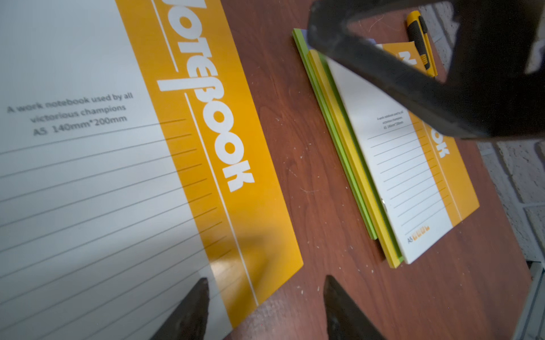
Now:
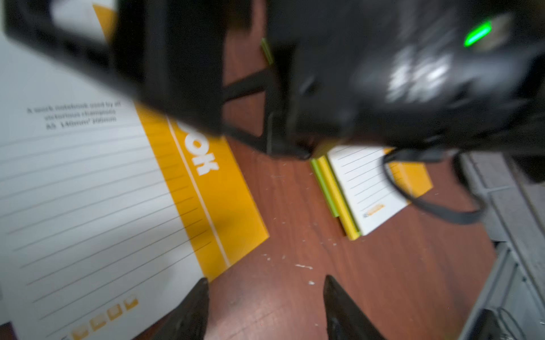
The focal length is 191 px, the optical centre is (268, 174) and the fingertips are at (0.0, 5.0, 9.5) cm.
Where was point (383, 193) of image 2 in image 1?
[429, 213]
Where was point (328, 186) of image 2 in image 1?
[366, 202]
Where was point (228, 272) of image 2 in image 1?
[258, 311]
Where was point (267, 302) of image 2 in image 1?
out of view
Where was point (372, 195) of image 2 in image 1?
[417, 215]
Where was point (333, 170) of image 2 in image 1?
[373, 183]
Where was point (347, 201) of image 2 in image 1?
[388, 221]
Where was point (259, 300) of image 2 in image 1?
out of view
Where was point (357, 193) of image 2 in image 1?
[402, 213]
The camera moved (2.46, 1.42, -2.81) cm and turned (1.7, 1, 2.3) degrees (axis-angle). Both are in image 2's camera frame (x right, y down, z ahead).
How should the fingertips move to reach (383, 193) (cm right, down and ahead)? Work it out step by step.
In image 1: (429, 213)
Lens distortion: small
Corrected for the turn = (429, 213) rotated by (-1.7, -1, -2.3) degrees = (426, 212)
Disparity in x = 426 - 383 = 43 px
Pixels from centre = 426 - 268 = 158 px
Depth = (focal length * move right - pixels from centre * move ahead) / disparity = (191 * 2.46 - 158 * (-2.81)) / 43 = (469.86 - (-443.98)) / 43 = 913.84 / 43 = 21.3 cm
Right of the camera = (x - centre x) * depth / focal length = (383 - 268) * 21.3 / 191 = 12.8 cm
Down from the camera = (y - centre y) * depth / focal length = (193 - 174) * 21.3 / 191 = 2.1 cm
From the fingertips = (right, down, depth) - fingertips = (12.8, 2.1, 21.3) - (0.0, 5.0, 9.5) = (12.8, -2.9, 11.8) cm
Is that point where the fingertips would close? no
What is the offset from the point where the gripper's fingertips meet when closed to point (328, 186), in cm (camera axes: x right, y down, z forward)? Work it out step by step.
In image 1: (366, 202)
Lens distortion: small
Corrected for the turn = (366, 202) rotated by (-1.7, -1, -2.3) degrees = (363, 204)
Disparity in x = 363 - 328 = 35 px
Pixels from centre = 363 - 268 = 95 px
Depth = (focal length * move right - pixels from centre * move ahead) / disparity = (191 * 2.46 - 95 * (-2.81)) / 35 = (469.86 - (-266.95)) / 35 = 736.81 / 35 = 21.1 cm
Right of the camera = (x - centre x) * depth / focal length = (328 - 268) * 21.1 / 191 = 6.6 cm
Down from the camera = (y - centre y) * depth / focal length = (186 - 174) * 21.1 / 191 = 1.3 cm
From the fingertips = (right, down, depth) - fingertips = (6.6, 1.3, 21.1) - (0.0, 5.0, 9.5) = (6.6, -3.7, 11.6) cm
Is that point where the fingertips would close? no
